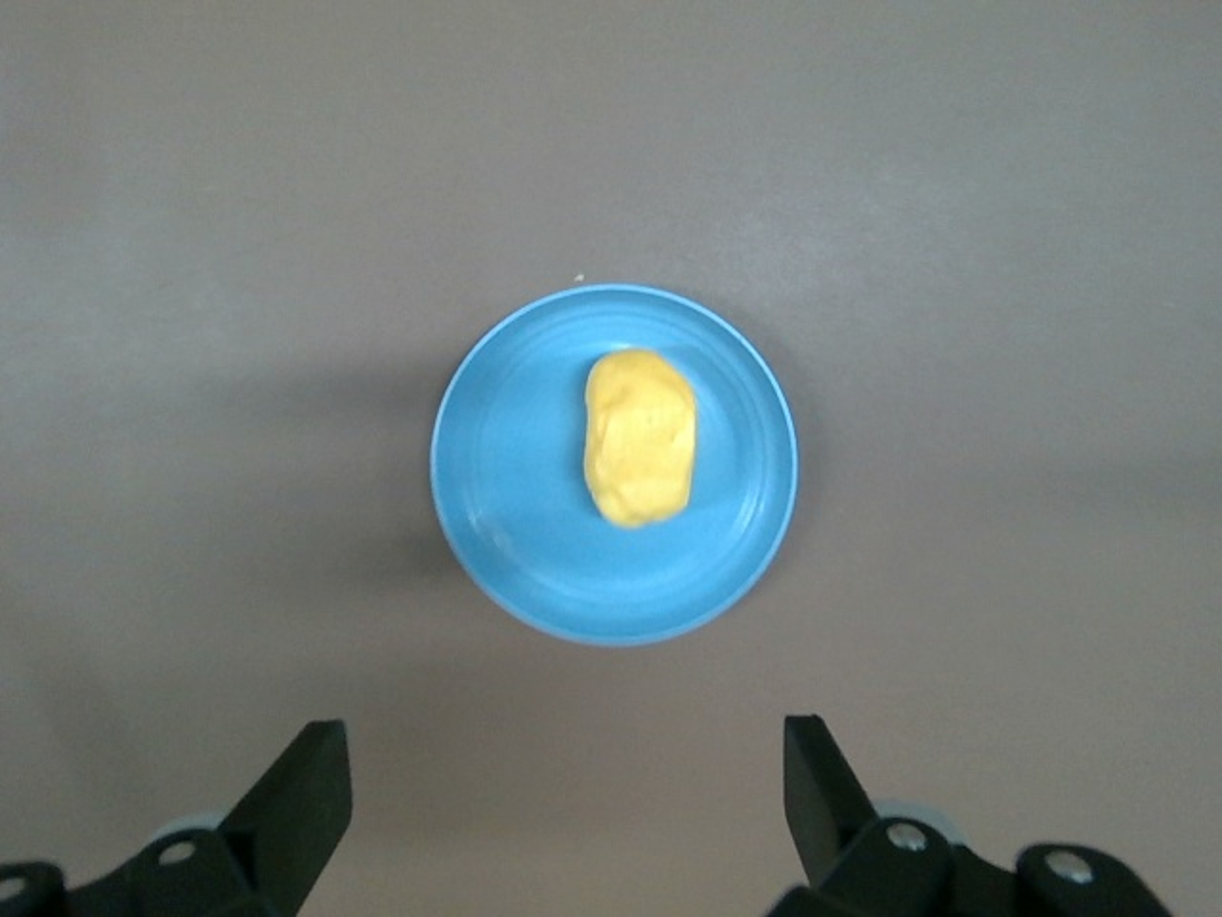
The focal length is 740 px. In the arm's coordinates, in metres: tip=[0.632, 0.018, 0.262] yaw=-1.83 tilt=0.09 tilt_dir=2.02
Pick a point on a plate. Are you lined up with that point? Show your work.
Plate: pixel (587, 581)
Spot straight below the gripper: (621, 500)
Offset right in the picture ≈ -0.023 m
Offset up in the picture ≈ -0.055 m
Picture right, in the arm's axes = (cos(yaw), sin(yaw)) = (cos(-1.83), sin(-1.83)) = (-0.256, -0.967)
Picture up, in the arm's axes = (-sin(yaw), cos(yaw)) = (0.967, -0.256)
Move = offset right × picture right + offset up × picture up = -0.023 × (-0.256, -0.967) + (-0.055) × (0.967, -0.256) = (-0.047, 0.036) m
Target = tip + move = (0.632, 0.018) + (-0.047, 0.036) = (0.585, 0.054) m
Length of the move = √((-0.047)² + 0.036²) = 0.059 m
Lined up (within 0.02 m)? 0.059 ≥ 0.02, so no
